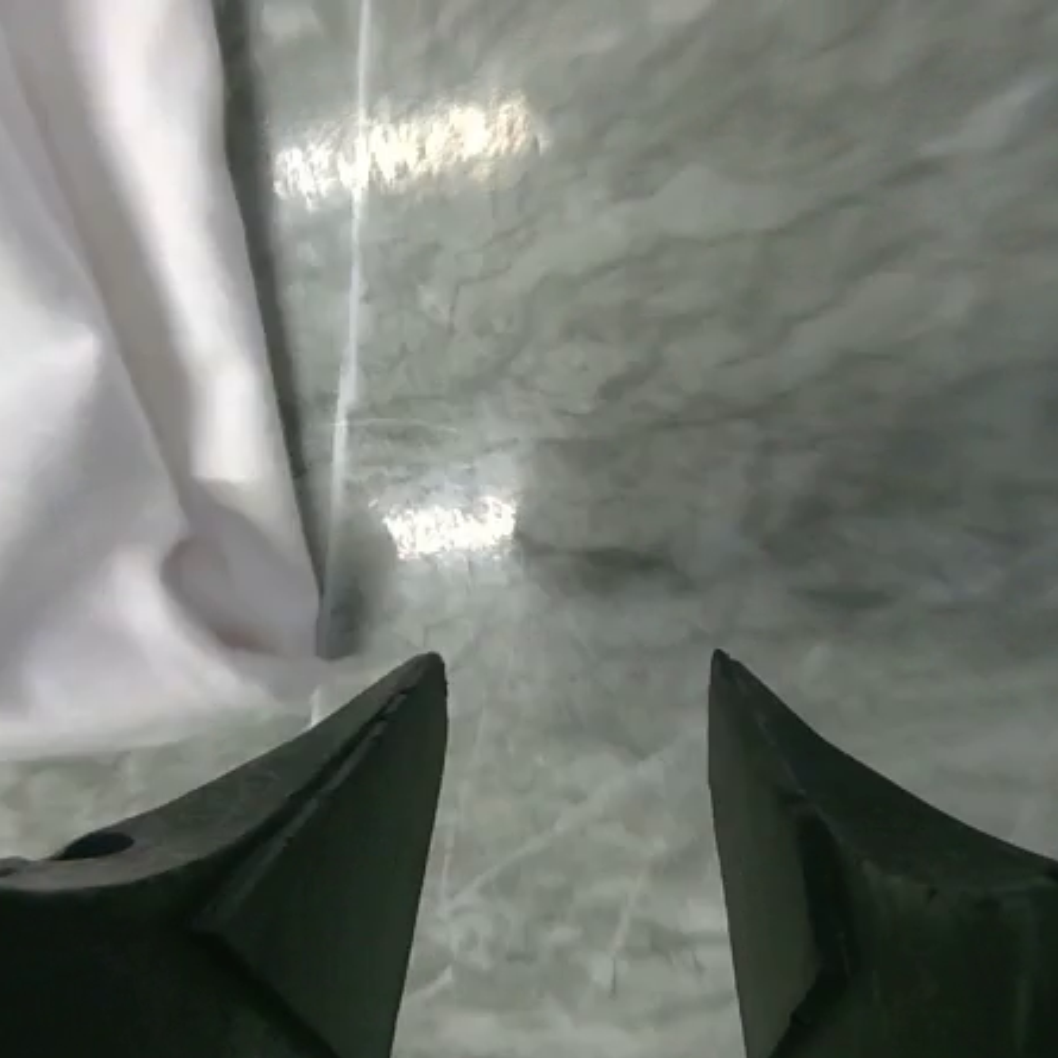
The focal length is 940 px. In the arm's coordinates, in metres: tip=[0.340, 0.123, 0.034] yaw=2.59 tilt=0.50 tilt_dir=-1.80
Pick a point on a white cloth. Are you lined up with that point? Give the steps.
White cloth: pixel (72, 569)
Spot straight below the gripper: (604, 609)
Offset right in the picture ≈ -0.081 m
Offset up in the picture ≈ 0.017 m
Picture right, in the arm's axes = (cos(yaw), sin(yaw)) = (cos(2.59), sin(2.59)) = (-0.852, 0.524)
Picture up, in the arm's axes = (-sin(yaw), cos(yaw)) = (-0.524, -0.852)
Move = offset right * picture right + offset up * picture up = -0.081 * (-0.852, 0.524) + 0.017 * (-0.524, -0.852) = (0.060, -0.057) m
New position = tip + move = (0.340, 0.123) + (0.060, -0.057) = (0.400, 0.066) m
Length of the move = sqrt(0.060^2 + (-0.057)^2) = 0.083 m
Lined up (within 0.02 m)? 0.083 >= 0.02, so no
